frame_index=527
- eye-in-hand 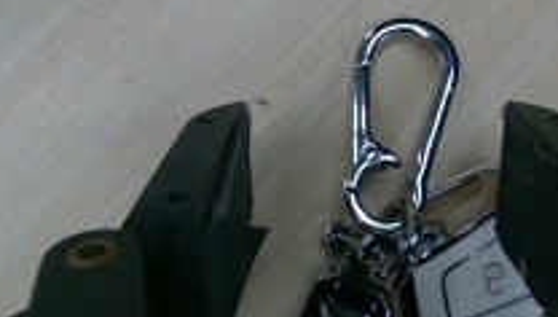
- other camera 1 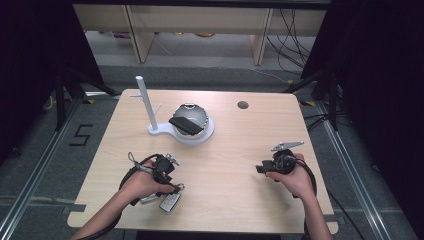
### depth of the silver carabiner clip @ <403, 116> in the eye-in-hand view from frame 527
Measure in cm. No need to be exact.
12 centimetres

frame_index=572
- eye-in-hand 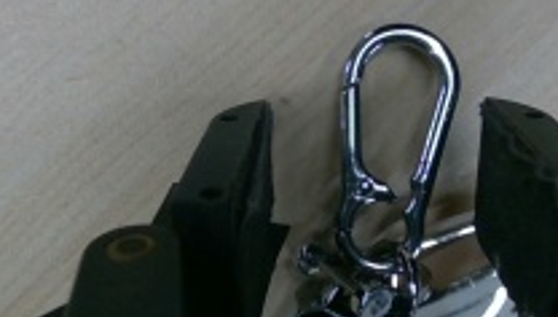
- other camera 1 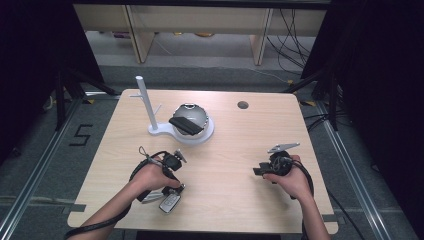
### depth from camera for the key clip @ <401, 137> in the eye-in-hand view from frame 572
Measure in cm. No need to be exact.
11 centimetres

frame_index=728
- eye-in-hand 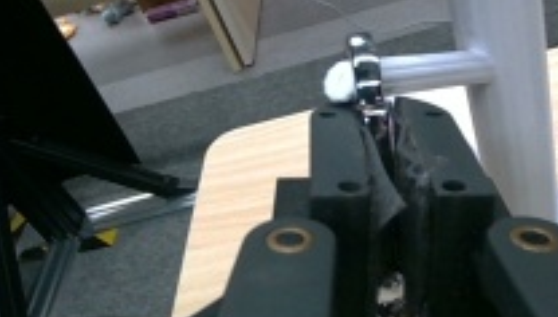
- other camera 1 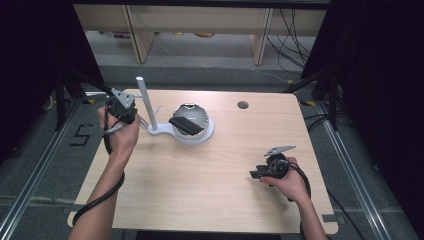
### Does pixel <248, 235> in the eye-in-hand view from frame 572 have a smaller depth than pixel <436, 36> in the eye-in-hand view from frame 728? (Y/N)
Y

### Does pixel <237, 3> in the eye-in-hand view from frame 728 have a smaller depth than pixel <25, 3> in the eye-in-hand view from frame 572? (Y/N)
N

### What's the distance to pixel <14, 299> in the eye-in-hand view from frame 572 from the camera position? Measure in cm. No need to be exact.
11 centimetres

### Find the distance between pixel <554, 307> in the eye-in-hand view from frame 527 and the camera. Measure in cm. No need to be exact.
8 centimetres

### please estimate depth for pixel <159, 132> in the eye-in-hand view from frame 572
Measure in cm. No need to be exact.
11 centimetres

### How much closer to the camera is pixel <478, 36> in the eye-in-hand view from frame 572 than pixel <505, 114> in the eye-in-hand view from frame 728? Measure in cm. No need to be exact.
3 centimetres

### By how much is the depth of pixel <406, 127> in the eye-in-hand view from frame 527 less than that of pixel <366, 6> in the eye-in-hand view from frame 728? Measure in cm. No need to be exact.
189 centimetres

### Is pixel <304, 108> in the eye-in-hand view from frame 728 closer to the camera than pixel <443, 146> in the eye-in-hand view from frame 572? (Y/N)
N

